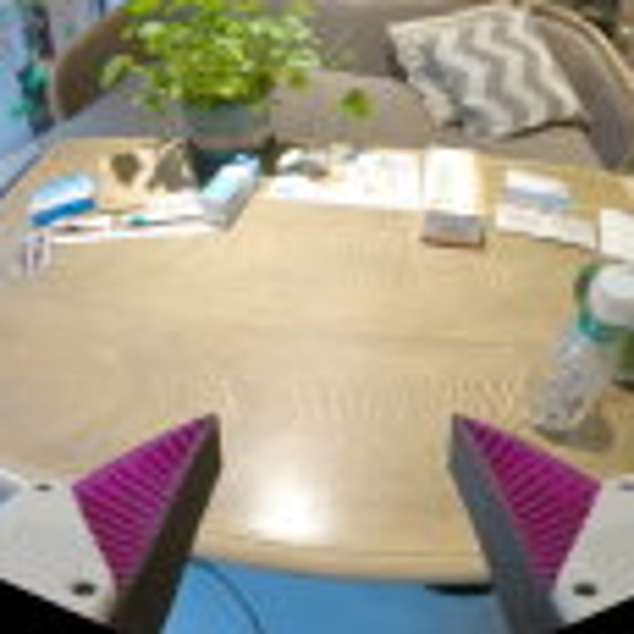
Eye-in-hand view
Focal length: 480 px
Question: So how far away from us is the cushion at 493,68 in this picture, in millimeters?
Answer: I'd estimate 1158 mm.

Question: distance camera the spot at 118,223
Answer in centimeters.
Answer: 61.6 cm from the camera.

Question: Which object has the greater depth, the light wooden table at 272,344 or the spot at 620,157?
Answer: That's the spot at 620,157.

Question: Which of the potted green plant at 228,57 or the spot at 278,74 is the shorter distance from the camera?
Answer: The potted green plant at 228,57 is closer.

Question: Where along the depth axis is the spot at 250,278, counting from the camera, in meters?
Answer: Close to 0.545 m.

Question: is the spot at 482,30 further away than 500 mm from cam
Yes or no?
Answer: Yes.

